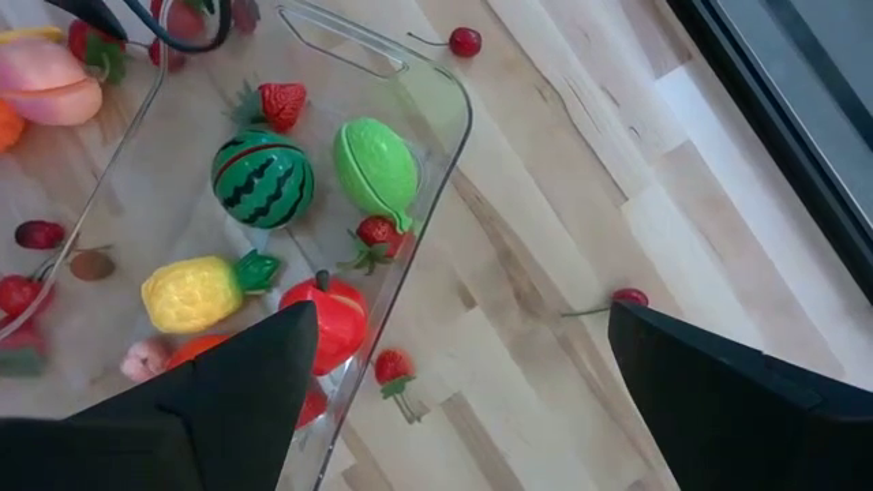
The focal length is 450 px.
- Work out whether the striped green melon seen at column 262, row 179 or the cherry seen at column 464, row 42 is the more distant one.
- the cherry
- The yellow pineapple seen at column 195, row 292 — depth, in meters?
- approximately 0.264 m
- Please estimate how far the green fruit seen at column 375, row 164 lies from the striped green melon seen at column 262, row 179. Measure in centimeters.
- approximately 7.0 cm
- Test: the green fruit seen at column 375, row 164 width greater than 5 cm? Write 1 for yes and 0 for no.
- 1
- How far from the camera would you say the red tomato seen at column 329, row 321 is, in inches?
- approximately 10.3 in
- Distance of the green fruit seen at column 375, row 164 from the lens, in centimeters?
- approximately 28.7 cm
